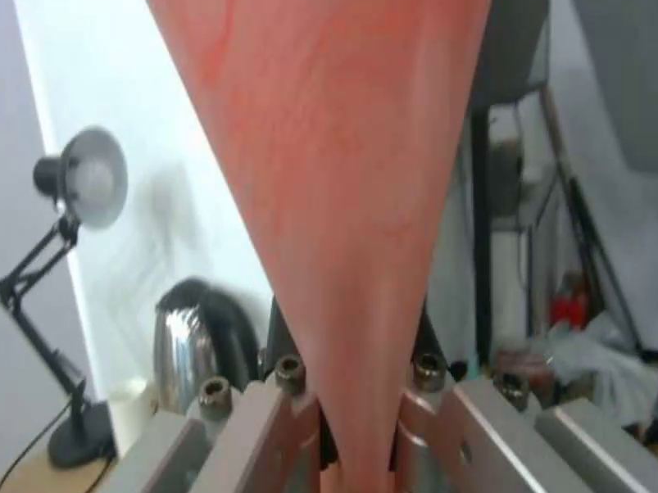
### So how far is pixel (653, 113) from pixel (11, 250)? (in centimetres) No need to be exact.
192

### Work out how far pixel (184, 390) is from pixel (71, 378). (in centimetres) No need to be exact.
29

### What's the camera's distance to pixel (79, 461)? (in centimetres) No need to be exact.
71

